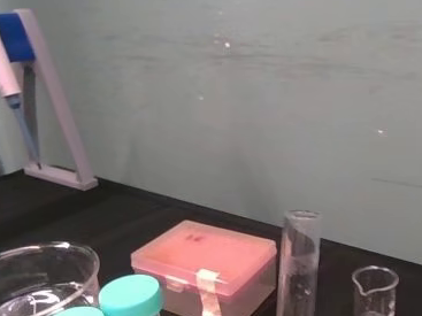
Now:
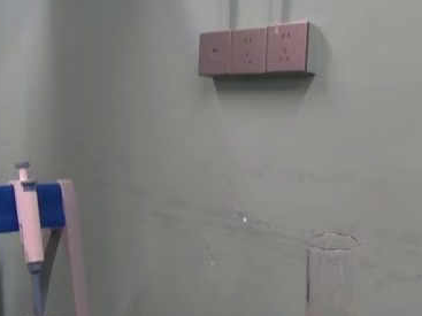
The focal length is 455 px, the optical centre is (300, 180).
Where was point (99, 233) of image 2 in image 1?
[81, 88]
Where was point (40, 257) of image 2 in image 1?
[17, 90]
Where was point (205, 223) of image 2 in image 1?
[187, 56]
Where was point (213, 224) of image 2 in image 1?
[195, 56]
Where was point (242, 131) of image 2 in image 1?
out of view
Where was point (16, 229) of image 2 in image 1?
out of view
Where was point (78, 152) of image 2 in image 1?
[37, 2]
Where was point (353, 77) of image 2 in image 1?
out of view
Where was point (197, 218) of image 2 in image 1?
[177, 53]
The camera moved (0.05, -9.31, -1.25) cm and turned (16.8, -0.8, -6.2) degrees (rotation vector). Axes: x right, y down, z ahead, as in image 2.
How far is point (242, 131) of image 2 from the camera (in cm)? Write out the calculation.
In image 1: out of view, so can't triangulate
Estimated depth ≈ 92.9 cm
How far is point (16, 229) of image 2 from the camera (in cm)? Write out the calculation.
In image 1: out of view, so can't triangulate
Estimated depth ≈ 66.1 cm
